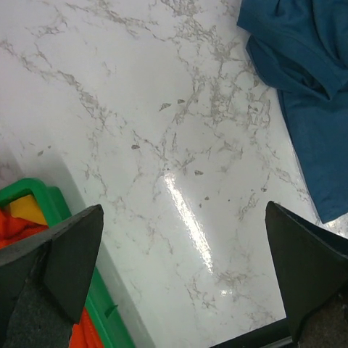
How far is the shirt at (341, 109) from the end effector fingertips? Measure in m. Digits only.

0.265

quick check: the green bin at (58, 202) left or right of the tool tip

left

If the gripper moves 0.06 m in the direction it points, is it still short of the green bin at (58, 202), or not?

yep

